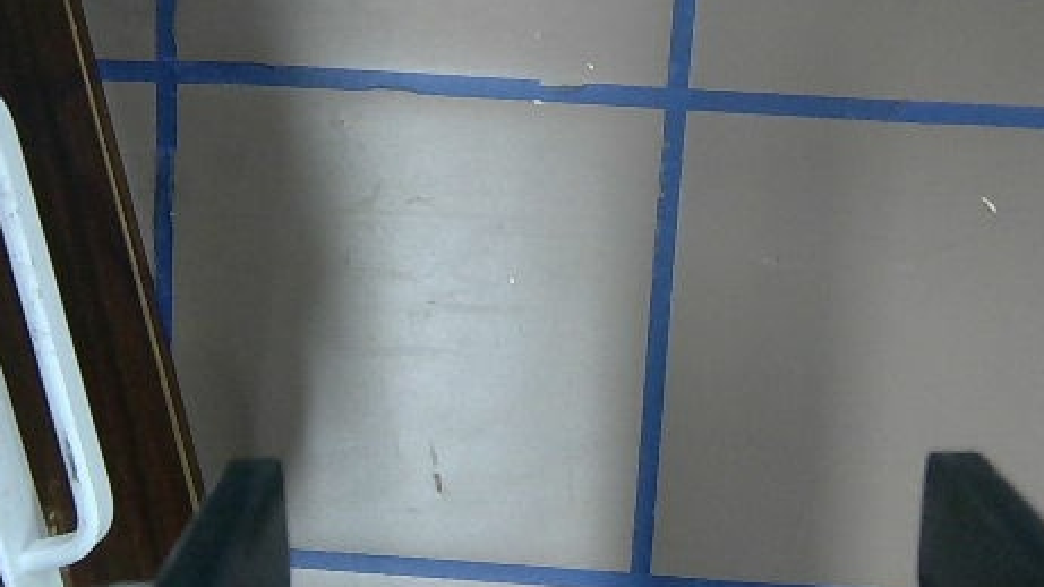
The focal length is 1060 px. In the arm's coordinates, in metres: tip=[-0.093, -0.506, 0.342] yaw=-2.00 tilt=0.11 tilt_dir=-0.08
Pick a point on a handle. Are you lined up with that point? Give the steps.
Handle: at (32, 556)
Spot straight below the gripper: (595, 232)
Error right in the picture ~ -0.188 m
Error up in the picture ~ -0.088 m
Picture right, in the arm's axes = (cos(yaw), sin(yaw)) = (cos(-2.00), sin(-2.00)) = (-0.416, -0.909)
Picture up, in the arm's axes = (-sin(yaw), cos(yaw)) = (0.909, -0.416)
Move = error right * picture right + error up * picture up = -0.188 * (-0.416, -0.909) + (-0.088) * (0.909, -0.416) = (-0.002, 0.208) m
New position = tip + move = (-0.093, -0.506) + (-0.002, 0.208) = (-0.095, -0.298) m
Distance to move = sqrt((-0.002)**2 + 0.208**2) = 0.208 m
Lined up (within 0.02 m)? 0.208 >= 0.02, so no
